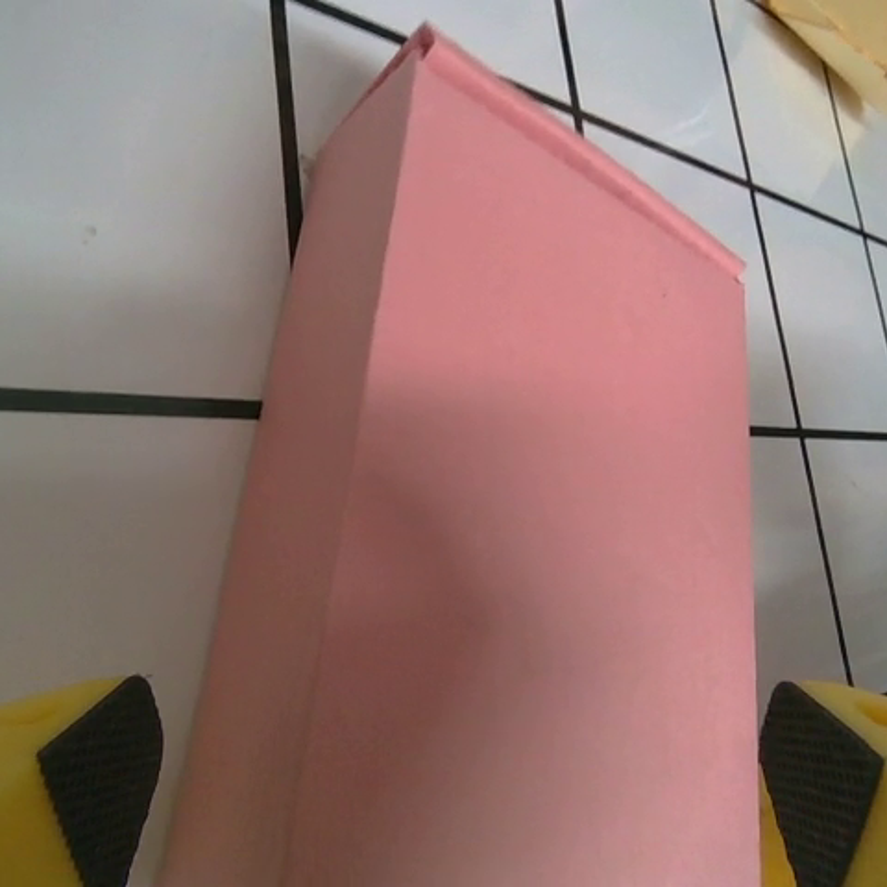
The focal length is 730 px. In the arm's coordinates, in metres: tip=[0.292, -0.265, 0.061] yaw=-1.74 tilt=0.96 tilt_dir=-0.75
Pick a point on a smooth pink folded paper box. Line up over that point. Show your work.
Smooth pink folded paper box: pixel (529, 518)
Spot straight below the gripper: (409, 709)
Error right in the picture: about 0.023 m
Error up in the picture: about 0.030 m
Picture right, in the arm's axes = (cos(yaw), sin(yaw)) = (cos(-1.74), sin(-1.74)) = (-0.168, -0.986)
Picture up, in the arm's axes = (-sin(yaw), cos(yaw)) = (0.986, -0.168)
Move = error right * picture right + error up * picture up = 0.023 * (-0.168, -0.986) + 0.030 * (0.986, -0.168) = (0.026, -0.028) m
Goal = tip + move = (0.292, -0.265) + (0.026, -0.028) = (0.318, -0.293) m
Length of the move = sqrt(0.026^2 + (-0.028)^2) = 0.038 m
Lined up before the move (within 0.02 m)? 0.038 >= 0.02, so no
